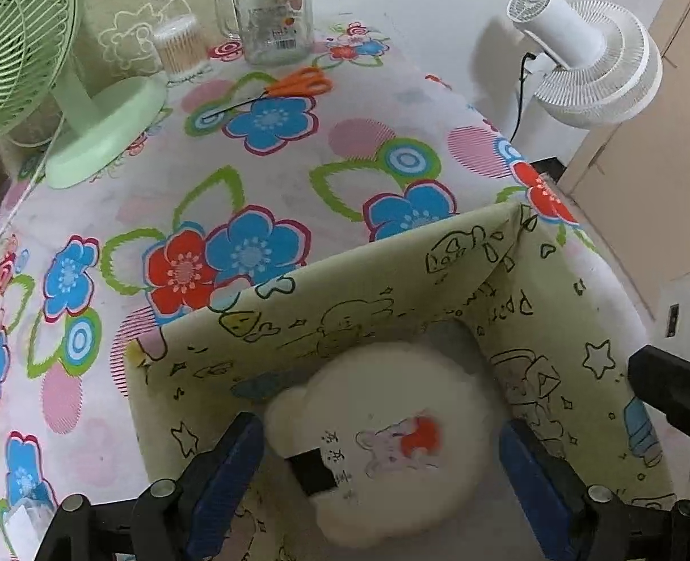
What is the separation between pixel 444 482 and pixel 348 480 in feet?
0.107

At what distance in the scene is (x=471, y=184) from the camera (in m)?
0.246

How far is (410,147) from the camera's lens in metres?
0.264

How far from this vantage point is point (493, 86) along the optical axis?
26.64 inches

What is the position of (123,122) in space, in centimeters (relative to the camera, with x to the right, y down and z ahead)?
(-23.7, -17.4, 29.0)

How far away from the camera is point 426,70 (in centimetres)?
32.2

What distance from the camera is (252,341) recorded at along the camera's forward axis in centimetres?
11.3

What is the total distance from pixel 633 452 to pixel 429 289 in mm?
101

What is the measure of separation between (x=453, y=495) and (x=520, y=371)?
65 millimetres

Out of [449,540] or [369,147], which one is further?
[369,147]

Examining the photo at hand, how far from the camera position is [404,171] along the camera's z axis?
0.252 metres

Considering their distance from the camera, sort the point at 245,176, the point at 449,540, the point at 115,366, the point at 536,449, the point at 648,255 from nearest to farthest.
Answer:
the point at 536,449, the point at 449,540, the point at 115,366, the point at 245,176, the point at 648,255

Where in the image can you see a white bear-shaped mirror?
(404, 433)

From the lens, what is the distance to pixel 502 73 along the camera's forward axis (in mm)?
647

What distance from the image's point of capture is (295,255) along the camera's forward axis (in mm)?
223

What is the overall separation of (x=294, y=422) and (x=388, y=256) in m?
0.064

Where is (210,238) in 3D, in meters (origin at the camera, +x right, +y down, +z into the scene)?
(-0.095, -0.031, 0.233)

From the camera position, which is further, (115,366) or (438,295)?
(115,366)

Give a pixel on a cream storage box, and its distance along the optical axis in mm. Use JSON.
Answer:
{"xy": [409, 263], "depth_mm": 112}
